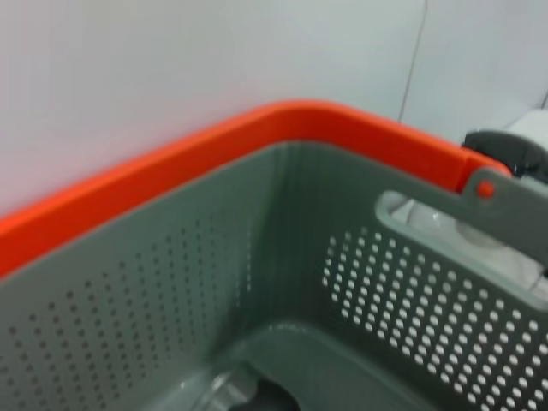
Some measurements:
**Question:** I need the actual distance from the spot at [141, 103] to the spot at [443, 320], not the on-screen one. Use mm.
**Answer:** 226

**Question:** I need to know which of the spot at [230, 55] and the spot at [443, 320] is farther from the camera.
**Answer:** spot at [443, 320]

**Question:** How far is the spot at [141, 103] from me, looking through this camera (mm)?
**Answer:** 258

